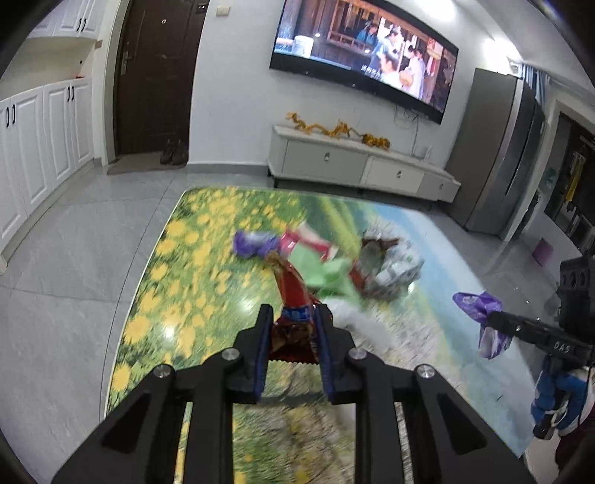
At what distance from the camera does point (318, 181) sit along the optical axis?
150.8 cm

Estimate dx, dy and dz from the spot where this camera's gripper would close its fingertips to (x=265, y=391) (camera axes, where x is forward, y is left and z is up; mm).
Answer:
(42, 25, -90)

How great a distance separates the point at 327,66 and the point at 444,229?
159.3cm

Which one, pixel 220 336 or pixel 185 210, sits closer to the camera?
pixel 220 336

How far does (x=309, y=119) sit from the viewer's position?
1.458 meters

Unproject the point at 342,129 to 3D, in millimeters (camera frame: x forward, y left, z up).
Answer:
(1459, -349, 873)

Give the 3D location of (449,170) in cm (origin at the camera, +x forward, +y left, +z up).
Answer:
(189.4, -163.7, 84.8)

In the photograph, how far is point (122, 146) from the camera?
1676 millimetres

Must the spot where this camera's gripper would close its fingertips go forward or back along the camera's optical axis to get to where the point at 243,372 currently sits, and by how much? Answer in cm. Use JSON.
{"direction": "back", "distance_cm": 5.7}

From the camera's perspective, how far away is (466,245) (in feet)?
5.126

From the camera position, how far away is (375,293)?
0.274 m

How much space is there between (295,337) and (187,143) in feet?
6.800

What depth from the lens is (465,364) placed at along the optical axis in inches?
8.29

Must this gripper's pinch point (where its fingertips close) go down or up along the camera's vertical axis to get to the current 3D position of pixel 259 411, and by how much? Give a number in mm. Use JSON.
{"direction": "down", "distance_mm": 101}

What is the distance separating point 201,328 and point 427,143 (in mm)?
2327

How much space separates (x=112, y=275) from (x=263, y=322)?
984 mm

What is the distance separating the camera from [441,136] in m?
1.705

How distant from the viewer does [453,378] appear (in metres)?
0.195

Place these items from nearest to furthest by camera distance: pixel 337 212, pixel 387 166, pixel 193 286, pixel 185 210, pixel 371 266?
pixel 193 286, pixel 371 266, pixel 185 210, pixel 337 212, pixel 387 166

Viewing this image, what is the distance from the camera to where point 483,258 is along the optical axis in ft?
4.797

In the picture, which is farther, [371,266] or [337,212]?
[337,212]

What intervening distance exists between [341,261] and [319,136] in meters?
1.379

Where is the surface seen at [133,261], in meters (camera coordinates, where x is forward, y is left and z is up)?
(0.822, 0.707, -0.045)

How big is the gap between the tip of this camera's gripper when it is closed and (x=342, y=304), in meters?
0.111

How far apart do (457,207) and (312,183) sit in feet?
4.992

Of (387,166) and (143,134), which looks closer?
(387,166)

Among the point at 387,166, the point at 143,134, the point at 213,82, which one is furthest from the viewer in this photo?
the point at 143,134
